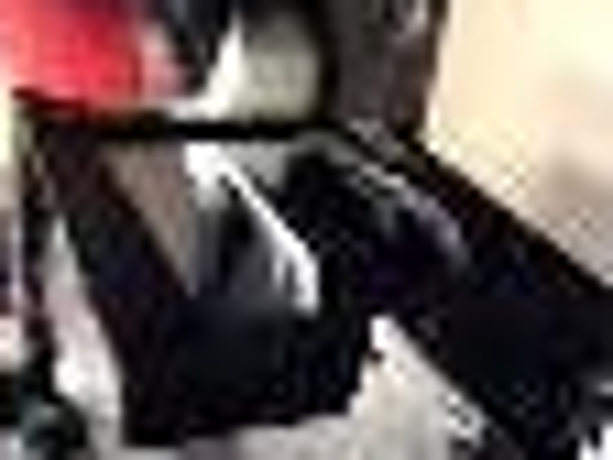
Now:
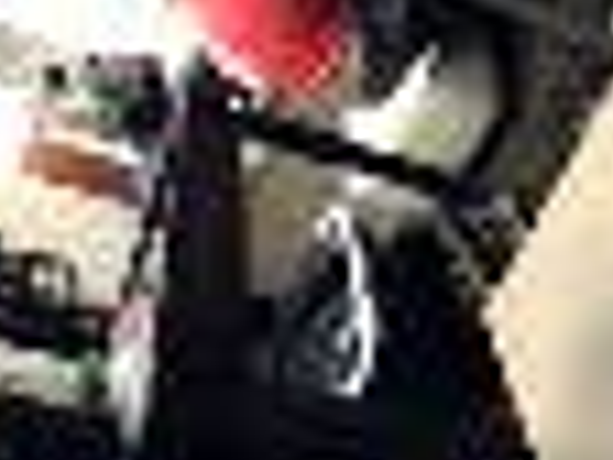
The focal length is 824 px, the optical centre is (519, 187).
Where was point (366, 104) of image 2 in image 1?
[189, 95]
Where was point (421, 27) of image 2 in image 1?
[216, 9]
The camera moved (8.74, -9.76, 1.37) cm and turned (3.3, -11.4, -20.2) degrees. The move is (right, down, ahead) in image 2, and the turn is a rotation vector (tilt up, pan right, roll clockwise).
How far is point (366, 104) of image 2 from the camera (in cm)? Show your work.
Match in image 1: (189, 95)
Lens distortion: too large to triangulate
Depth by eye ≈ 225.0 cm
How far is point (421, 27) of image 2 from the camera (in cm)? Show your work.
Match in image 1: (216, 9)
Lens distortion: too large to triangulate
Depth by eye ≈ 214.0 cm
